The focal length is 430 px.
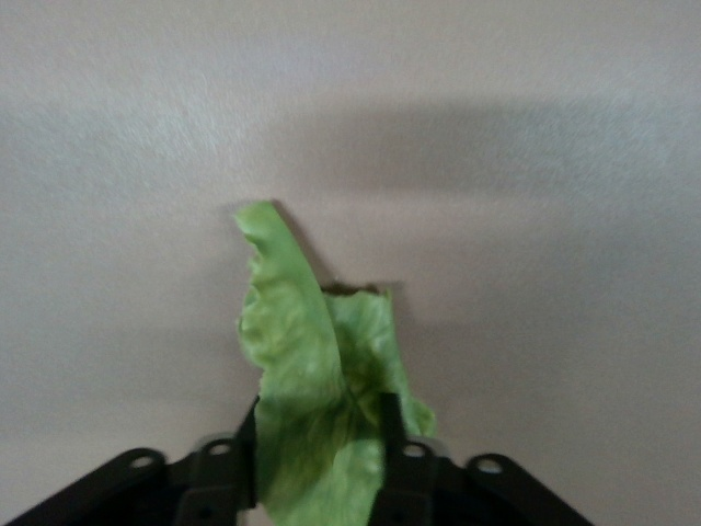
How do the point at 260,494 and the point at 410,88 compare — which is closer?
the point at 260,494

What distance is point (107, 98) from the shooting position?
15.9 cm

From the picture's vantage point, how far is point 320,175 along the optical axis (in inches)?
6.63

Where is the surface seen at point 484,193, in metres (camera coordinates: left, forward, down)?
(-0.053, 0.171, -0.030)

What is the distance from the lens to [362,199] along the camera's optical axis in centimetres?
17.1

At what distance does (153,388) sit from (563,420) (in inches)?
7.62

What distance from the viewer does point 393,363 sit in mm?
160

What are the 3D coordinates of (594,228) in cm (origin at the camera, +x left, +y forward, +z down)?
(-10.0, 17.6, -1.6)

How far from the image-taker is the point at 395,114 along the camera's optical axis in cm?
16.2

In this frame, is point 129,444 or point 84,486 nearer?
point 84,486

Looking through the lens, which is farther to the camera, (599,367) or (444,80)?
(599,367)

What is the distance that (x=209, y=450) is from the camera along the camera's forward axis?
117mm

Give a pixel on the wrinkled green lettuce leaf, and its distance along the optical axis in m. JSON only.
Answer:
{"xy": [312, 384], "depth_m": 0.145}

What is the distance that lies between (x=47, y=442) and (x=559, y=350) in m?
0.245

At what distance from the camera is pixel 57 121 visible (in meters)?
0.161

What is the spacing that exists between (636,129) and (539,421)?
5.31 inches

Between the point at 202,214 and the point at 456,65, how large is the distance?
11.4 centimetres

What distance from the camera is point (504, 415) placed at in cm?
20.1
